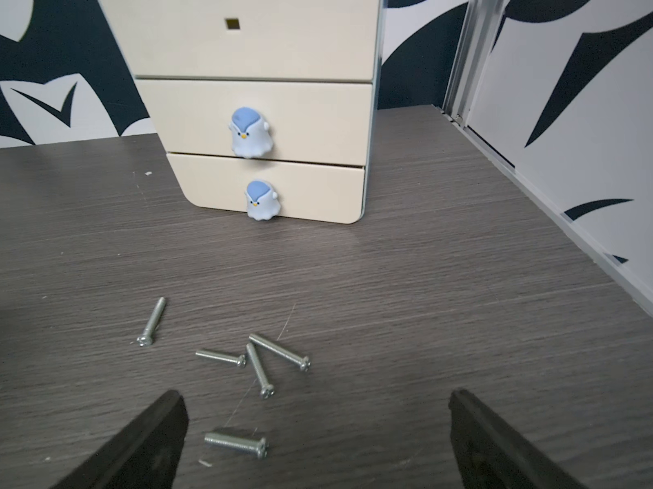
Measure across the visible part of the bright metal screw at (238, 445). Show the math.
Real size ≈ 3.2 cm
Endpoints: (205, 442), (267, 448)
Apparent size = √((267 - 205)² + (448 - 442)²) = 62 px
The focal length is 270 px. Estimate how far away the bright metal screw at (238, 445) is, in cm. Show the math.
Depth = focal length · real size / apparent size = 270 · 3.2 / 62 = 13.9 cm
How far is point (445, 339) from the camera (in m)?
0.17
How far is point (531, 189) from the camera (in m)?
0.36
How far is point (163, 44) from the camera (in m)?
0.18
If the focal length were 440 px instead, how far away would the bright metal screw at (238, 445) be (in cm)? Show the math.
Depth = focal length · real size / apparent size = 440 · 3.2 / 62 = 22.7 cm
